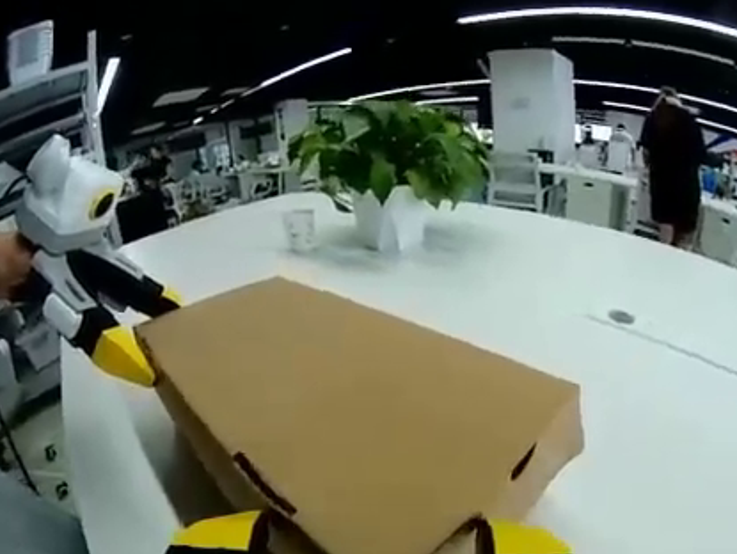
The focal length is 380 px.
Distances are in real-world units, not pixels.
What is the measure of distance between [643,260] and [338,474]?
0.818 m

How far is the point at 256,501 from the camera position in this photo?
0.114 meters

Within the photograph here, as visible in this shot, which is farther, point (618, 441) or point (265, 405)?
point (618, 441)

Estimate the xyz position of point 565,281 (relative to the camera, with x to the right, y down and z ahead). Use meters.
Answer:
(0.318, -0.003, 0.551)

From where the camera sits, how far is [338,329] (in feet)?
0.697

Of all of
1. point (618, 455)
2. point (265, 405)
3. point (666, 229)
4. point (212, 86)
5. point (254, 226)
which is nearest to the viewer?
point (265, 405)

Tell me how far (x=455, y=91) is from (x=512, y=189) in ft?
11.728

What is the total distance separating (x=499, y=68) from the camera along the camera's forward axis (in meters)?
4.841

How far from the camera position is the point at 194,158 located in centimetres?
605.8

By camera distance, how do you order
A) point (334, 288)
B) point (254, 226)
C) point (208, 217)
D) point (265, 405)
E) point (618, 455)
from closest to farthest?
point (265, 405)
point (618, 455)
point (334, 288)
point (254, 226)
point (208, 217)

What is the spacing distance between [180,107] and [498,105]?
5313 mm

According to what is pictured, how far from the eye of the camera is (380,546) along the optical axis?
85 millimetres

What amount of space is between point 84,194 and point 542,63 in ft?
19.407

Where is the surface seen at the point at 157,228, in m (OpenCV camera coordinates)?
(-1.540, -0.417, 2.449)

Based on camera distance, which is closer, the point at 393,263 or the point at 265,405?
the point at 265,405

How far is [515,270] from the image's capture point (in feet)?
1.976

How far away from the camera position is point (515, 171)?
10.204 feet

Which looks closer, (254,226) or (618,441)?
(618,441)

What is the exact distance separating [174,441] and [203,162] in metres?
6.825

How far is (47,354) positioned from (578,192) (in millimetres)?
3978

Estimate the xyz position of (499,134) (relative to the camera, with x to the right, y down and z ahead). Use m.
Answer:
(1.954, -2.238, 5.195)

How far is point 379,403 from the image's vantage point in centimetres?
14.7

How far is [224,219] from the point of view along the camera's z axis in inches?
55.99
